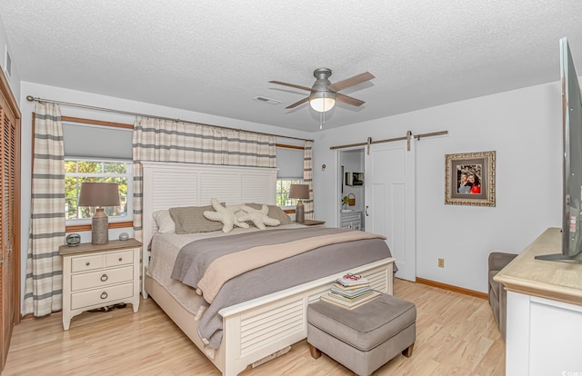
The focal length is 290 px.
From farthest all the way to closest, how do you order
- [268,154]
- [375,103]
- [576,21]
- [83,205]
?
[268,154] > [375,103] > [83,205] > [576,21]

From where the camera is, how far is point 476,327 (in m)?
2.81

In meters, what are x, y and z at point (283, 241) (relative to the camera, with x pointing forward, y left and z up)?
(2.79, 0.07, -0.51)

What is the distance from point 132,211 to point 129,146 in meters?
0.81

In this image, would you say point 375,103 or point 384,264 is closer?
point 384,264

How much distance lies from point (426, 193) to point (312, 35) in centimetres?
290

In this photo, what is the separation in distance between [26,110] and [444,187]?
16.2ft

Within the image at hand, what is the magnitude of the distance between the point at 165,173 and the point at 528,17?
12.6 ft

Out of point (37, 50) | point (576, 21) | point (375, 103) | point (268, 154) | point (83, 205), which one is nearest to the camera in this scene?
point (576, 21)

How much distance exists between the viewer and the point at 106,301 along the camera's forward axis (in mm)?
2975

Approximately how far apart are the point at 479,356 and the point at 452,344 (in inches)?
8.4

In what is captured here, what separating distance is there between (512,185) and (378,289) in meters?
1.95

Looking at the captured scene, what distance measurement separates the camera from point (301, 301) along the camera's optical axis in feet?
7.94

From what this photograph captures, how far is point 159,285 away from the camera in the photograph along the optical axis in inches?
123

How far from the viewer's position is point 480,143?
3.55 metres

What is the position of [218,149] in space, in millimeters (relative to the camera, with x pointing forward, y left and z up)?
(4344, 1083, 579)

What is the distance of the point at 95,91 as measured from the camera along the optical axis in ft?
10.9

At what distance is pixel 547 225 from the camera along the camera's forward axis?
3100mm

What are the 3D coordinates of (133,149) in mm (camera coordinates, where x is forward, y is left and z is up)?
(3621, 1970, 483)

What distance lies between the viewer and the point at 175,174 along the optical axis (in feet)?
12.8

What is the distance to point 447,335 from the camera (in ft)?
8.72

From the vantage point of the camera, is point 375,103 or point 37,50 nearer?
point 37,50
